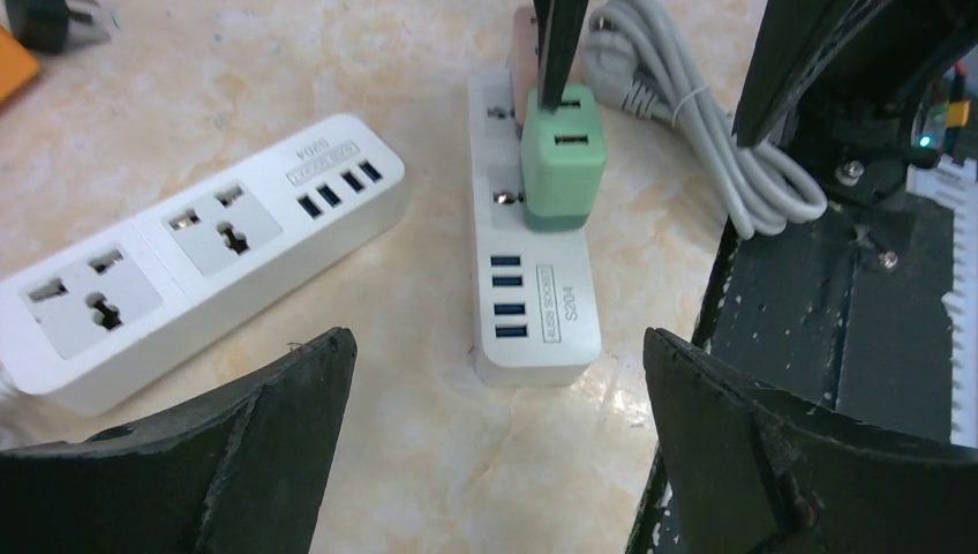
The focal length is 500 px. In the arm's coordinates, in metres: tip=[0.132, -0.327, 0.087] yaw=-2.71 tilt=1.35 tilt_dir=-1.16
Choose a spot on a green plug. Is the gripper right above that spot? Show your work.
Green plug: at (562, 143)
Spot straight below the gripper: (483, 401)
Error right in the image ≈ 0.023 m
Error up in the image ≈ 0.077 m
Image right, in the arm's axes = (cos(yaw), sin(yaw)) = (cos(-2.71), sin(-2.71)) = (-0.908, -0.418)
Image up, in the arm's axes = (-sin(yaw), cos(yaw)) = (0.418, -0.908)
Move = error right · image right + error up · image up = 0.023 · (-0.908, -0.418) + 0.077 · (0.418, -0.908) = (0.011, -0.080) m
Target = tip + move = (0.132, -0.327) + (0.011, -0.080) = (0.143, -0.407) m
Length of the move = √(0.011² + (-0.080)²) = 0.081 m
Lined up (within 0.02 m)? 0.081 ≥ 0.02, so no
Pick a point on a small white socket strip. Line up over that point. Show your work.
Small white socket strip: at (538, 329)
Spot straight below the gripper: (483, 401)
Error right in the image ≈ 0.020 m
Error up in the image ≈ 0.022 m
Image right, in the arm's axes = (cos(yaw), sin(yaw)) = (cos(-2.71), sin(-2.71)) = (-0.908, -0.418)
Image up, in the arm's axes = (-sin(yaw), cos(yaw)) = (0.418, -0.908)
Move = error right · image right + error up · image up = 0.020 · (-0.908, -0.418) + 0.022 · (0.418, -0.908) = (-0.009, -0.028) m
Target = tip + move = (0.132, -0.327) + (-0.009, -0.028) = (0.123, -0.355) m
Length of the move = √((-0.009)² + (-0.028)²) = 0.029 m
Lined up before the move (within 0.02 m)? 0.029 ≥ 0.02, so no
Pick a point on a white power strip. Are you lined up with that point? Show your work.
White power strip: at (113, 311)
Spot straight below the gripper: (483, 401)
Error right in the image ≈ -0.136 m
Error up in the image ≈ 0.018 m
Image right, in the arm's axes = (cos(yaw), sin(yaw)) = (cos(-2.71), sin(-2.71)) = (-0.908, -0.418)
Image up, in the arm's axes = (-sin(yaw), cos(yaw)) = (0.418, -0.908)
Move = error right · image right + error up · image up = -0.136 · (-0.908, -0.418) + 0.018 · (0.418, -0.908) = (0.131, 0.041) m
Target = tip + move = (0.132, -0.327) + (0.131, 0.041) = (0.263, -0.286) m
Length of the move = √(0.131² + 0.041²) = 0.137 m
Lined up (within 0.02 m)? 0.137 ≥ 0.02, so no
